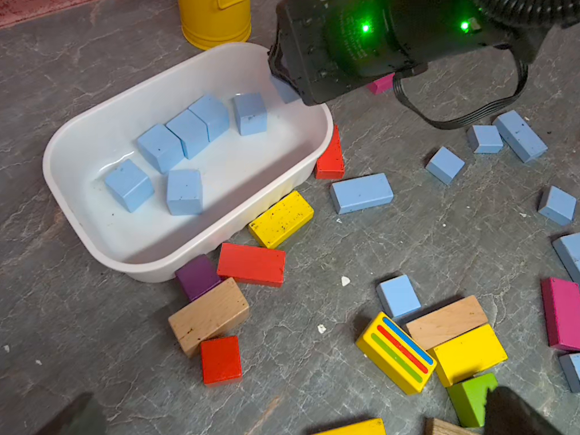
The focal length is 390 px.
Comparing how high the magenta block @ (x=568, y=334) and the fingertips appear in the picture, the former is higher.
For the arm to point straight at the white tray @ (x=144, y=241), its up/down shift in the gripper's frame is 11.7 cm down.
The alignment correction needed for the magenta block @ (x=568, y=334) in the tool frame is 24.8 cm to the right and 17.9 cm down.
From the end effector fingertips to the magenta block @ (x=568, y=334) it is 36.2 cm.
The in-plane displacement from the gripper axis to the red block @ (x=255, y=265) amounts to 3.6 cm to the left and 12.8 cm down.
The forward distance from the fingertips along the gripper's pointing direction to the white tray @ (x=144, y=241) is 24.2 cm.
